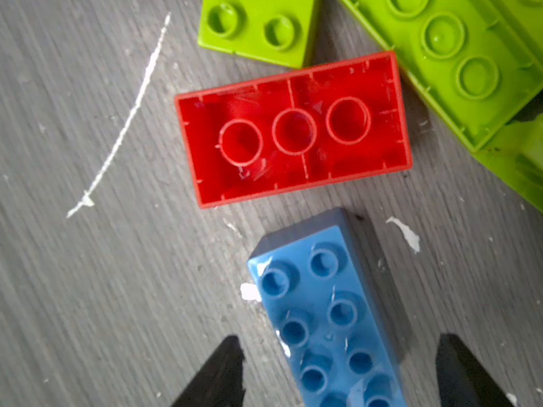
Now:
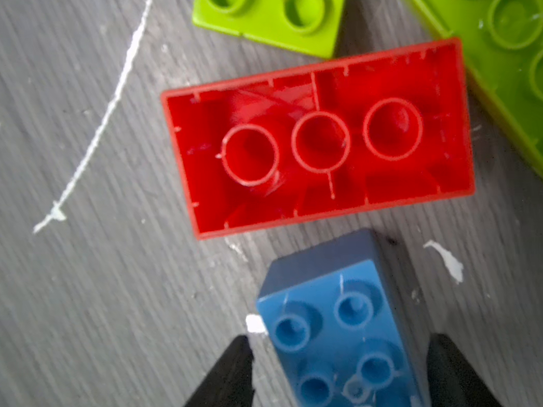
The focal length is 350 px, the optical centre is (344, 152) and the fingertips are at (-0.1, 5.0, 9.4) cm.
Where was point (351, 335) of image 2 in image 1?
[321, 285]
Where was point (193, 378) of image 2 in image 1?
[196, 341]
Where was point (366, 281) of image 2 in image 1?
[333, 242]
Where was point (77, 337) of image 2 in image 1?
[100, 307]
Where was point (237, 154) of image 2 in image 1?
[231, 142]
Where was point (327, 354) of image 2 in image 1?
[304, 303]
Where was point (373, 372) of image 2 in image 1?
[340, 316]
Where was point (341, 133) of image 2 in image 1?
[309, 125]
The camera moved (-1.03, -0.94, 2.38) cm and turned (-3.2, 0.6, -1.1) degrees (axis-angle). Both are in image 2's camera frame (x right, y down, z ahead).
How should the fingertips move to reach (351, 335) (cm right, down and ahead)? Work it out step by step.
In image 1: (321, 285)
Lens distortion: small
Without the rotation = (321, 285) rotated by (3.2, -0.6, 1.1) degrees = (315, 263)
Parallax in y = 263 - 335 = -72 px
Pixels from centre = 263 - 152 = 111 px
Depth = (focal length · move down - pixels from centre · move ahead) / parallax = (350 · (-0.94) - 111 · 2.38) / (-72) = (-329 - 264.18) / (-72) = -593.18 / (-72) = 8.2 cm
Right of the camera ≈ 0.2 cm
Down from the camera ≈ 4.0 cm
From the fingertips = (right, down, depth) - fingertips = (0.2, 4.0, 8.2) - (-0.1, 5.0, 9.4) = (0.3, -1.0, -1.2) cm
Between the fingers? maybe
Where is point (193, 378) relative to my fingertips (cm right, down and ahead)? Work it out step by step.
In image 1: (196, 341)
Lens distortion: small
Without the rotation = (196, 341) rotated by (3.2, -0.6, 1.1) degrees = (192, 314)
Parallax in y = 314 - 378 = -64 px
Pixels from centre = 314 - 152 = 162 px
Depth = (focal length · move down - pixels from centre · move ahead) / parallax = (350 · (-0.94) - 162 · 2.38) / (-64) = (-329 - 385.56) / (-64) = -714.56 / (-64) = 11.2 cm
Right of the camera ≈ -4.8 cm
Down from the camera ≈ 6.8 cm
From the fingertips = (right, down, depth) - fingertips = (-4.8, 6.8, 11.2) - (-0.1, 5.0, 9.4) = (-4.7, 1.8, 1.8) cm
Between the fingers? no
